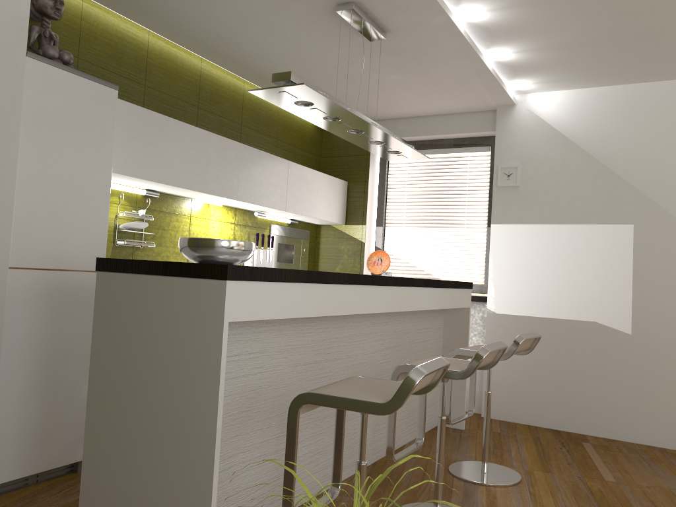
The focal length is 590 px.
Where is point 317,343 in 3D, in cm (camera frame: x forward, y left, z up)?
(292, 10, -45)

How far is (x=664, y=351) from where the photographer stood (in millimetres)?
4344

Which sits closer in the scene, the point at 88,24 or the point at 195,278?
the point at 195,278

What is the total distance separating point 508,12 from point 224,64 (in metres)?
2.10

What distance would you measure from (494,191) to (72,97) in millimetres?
3400

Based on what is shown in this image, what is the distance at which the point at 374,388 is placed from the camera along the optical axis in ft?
6.58

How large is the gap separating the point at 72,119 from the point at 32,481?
181 cm

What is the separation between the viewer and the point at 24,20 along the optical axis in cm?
273

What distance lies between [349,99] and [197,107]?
4.54 ft

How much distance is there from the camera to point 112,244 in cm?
378

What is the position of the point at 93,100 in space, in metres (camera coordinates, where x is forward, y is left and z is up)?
(3.07, 1.28, 0.80)

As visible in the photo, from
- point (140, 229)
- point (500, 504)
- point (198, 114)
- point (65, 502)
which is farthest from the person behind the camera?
point (198, 114)

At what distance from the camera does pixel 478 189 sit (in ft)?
17.7

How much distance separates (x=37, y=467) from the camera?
286 cm

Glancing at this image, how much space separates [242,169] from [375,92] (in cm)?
135

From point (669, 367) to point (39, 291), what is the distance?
13.8 ft

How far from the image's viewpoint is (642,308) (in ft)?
14.6

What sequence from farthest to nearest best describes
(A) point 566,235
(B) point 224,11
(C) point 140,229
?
(A) point 566,235, (C) point 140,229, (B) point 224,11

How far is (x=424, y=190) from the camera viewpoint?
5.67 m

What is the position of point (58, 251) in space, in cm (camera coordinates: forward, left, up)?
(292, 140, 1)

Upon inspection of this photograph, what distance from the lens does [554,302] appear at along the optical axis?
4740mm

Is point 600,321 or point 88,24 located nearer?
point 88,24
